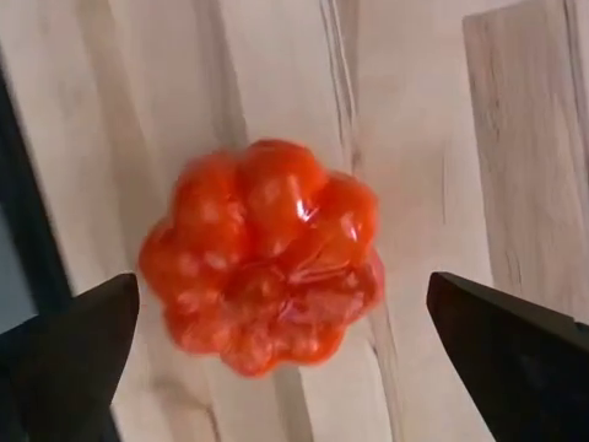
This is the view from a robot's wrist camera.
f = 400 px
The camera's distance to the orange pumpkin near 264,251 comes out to 12 cm.
